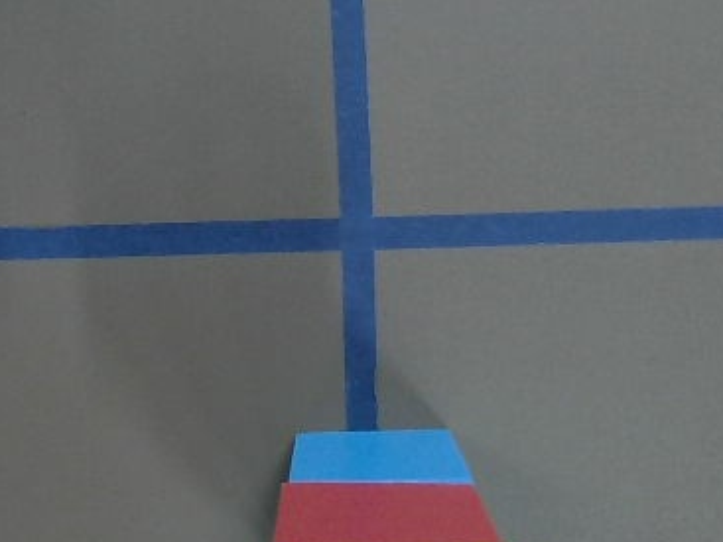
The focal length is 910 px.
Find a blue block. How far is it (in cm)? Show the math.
Location: (381, 454)
Edge pixels: (294, 455), (464, 457)
Size in the image = sqrt((464 - 294)^2 + (457 - 455)^2) = 170 px
Actual size ≈ 4.8 cm
Distance from the camera = focal length * actual size / size in the image = 910 * 4.8 / 170 = 25.7 cm
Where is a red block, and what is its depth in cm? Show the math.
Location: (320, 513)
Edge pixels: (277, 523), (483, 507)
Size in the image = sqrt((483 - 277)^2 + (523 - 507)^2) = 207 px
Actual size ≈ 4.9 cm
Distance from the camera = focal length * actual size / size in the image = 910 * 4.9 / 207 = 21.5 cm
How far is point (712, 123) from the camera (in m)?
0.275
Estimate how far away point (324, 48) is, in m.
0.273
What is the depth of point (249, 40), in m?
0.273
